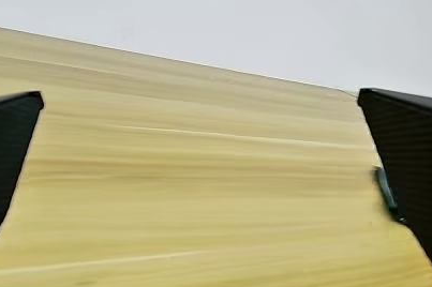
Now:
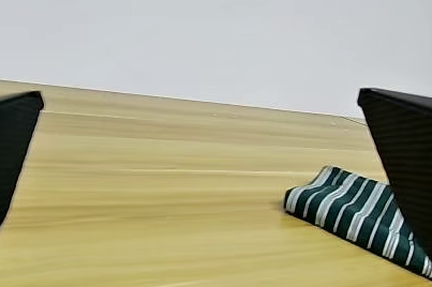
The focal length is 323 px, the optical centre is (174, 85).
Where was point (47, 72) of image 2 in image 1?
[32, 18]
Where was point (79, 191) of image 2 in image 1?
[65, 146]
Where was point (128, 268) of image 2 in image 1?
[120, 234]
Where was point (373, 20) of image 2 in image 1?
out of view
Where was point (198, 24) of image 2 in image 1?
out of view
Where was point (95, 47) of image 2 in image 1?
out of view
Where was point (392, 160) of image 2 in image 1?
on the gripper
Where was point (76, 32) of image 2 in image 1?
out of view
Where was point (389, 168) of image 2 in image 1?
on the gripper
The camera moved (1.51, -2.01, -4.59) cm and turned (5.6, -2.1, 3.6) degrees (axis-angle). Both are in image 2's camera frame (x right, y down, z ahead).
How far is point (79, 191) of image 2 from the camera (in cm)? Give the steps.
In image 1: (65, 146)
Lens distortion: small
Corrected for the turn = (65, 146) rotated by (-5.6, 2.1, -3.6) degrees = (81, 185)
Disparity in y = 185 - 191 = -6 px, too small to triangulate
Estimated depth ~ 34.5 cm
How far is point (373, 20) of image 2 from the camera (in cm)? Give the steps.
In image 1: out of view, so can't triangulate
Estimated depth ~ 83.9 cm
